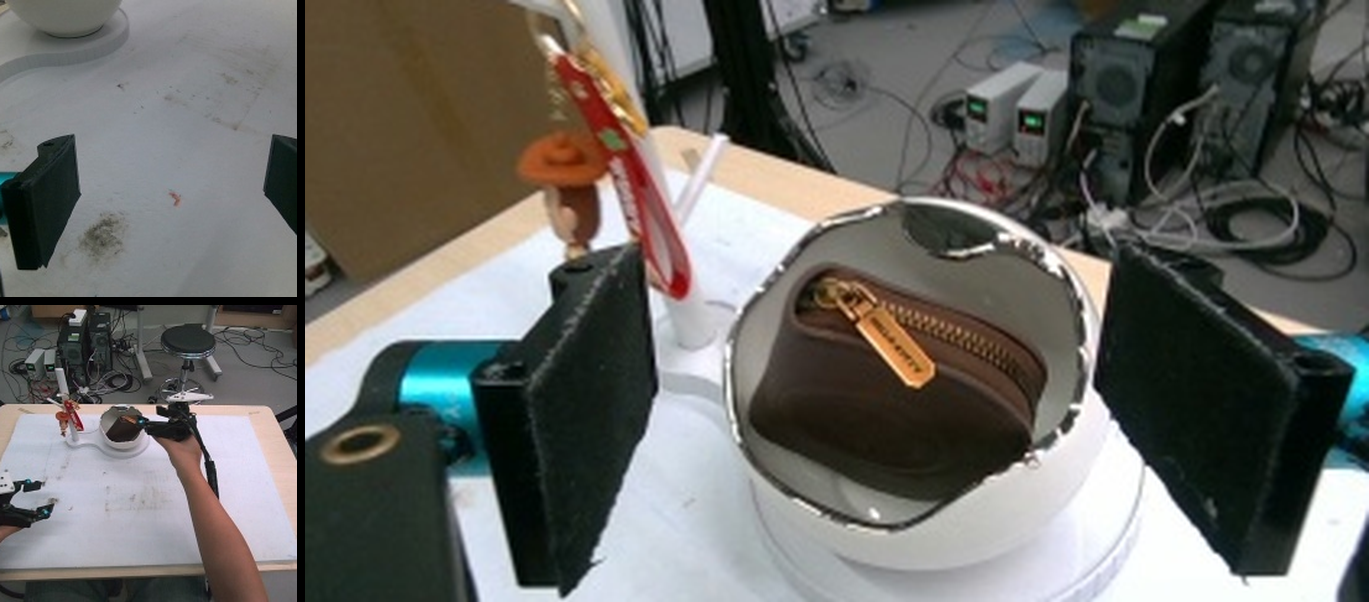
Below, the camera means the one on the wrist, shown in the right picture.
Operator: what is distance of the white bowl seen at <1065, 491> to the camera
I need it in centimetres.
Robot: 21.2
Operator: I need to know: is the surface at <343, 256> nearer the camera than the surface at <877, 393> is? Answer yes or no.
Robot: No.
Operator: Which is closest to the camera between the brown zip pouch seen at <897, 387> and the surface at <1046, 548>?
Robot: brown zip pouch seen at <897, 387>
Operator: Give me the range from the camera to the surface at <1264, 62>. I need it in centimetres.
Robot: 134.9
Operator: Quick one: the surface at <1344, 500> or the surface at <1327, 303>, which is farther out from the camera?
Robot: surface at <1327, 303>
